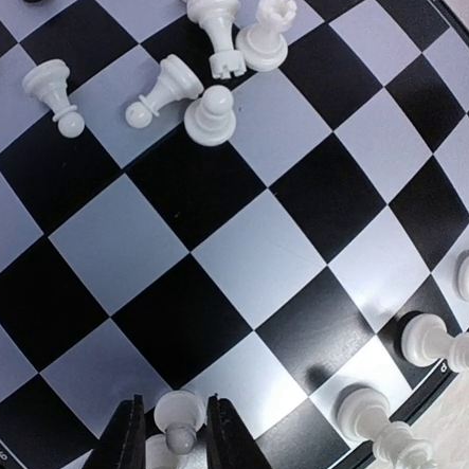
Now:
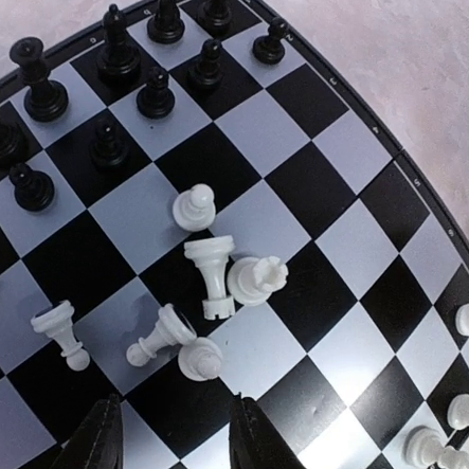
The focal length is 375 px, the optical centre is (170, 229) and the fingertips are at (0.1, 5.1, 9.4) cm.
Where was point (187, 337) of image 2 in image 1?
[194, 83]
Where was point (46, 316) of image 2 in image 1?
[35, 69]
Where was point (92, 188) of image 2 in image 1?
out of view
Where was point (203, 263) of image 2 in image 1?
[207, 14]
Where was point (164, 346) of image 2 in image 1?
[169, 102]
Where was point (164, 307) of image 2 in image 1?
[168, 57]
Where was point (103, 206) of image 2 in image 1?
out of view
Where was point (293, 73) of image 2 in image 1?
out of view
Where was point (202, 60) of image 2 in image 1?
out of view
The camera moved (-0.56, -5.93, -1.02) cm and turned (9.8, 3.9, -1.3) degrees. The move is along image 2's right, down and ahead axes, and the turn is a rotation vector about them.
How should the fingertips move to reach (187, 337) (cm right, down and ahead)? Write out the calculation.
Match in image 1: (194, 83)
Lens distortion: small
Corrected for the turn = (194, 83) rotated by (-9.8, -3.9, 1.3) degrees = (170, 153)
Shift in y = 153 − 337 = -184 px
Pixels from centre = 153 − 229 = -76 px
Depth = (focal length × move down − pixels from centre × move ahead) ÷ shift = (375 × (-5.93) − (-76) × (-1.02)) ÷ (-184) = (-2223.75 − 77.52) ÷ (-184) = -2301.27 ÷ (-184) = 12.5 cm
Right of the camera = (x − centre x) × depth ÷ focal length = (187 − 170) × 12.5 ÷ 375 = 0.6 cm
Down from the camera = (y − centre y) × depth ÷ focal length = (337 − 229) × 12.5 ÷ 375 = 3.6 cm
Offset = (right, down, depth) − fingertips = (0.6, 3.6, 12.5) − (0.1, 5.1, 9.4) = (0.5, -1.5, 3.1) cm
If I closed now, would that point be between the fingertips? no
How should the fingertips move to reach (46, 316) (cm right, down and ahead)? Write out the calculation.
Match in image 1: (35, 69)
Lens distortion: too large to triangulate
Depth ≈ 11.5 cm
Right of the camera ≈ -4.0 cm
Down from the camera ≈ 2.8 cm
Offset = (right, down, depth) − fingertips = (-4.0, 2.8, 11.5) − (0.1, 5.1, 9.4) = (-4.1, -2.3, 2.1) cm
If I closed now, would that point be between the fingertips? no
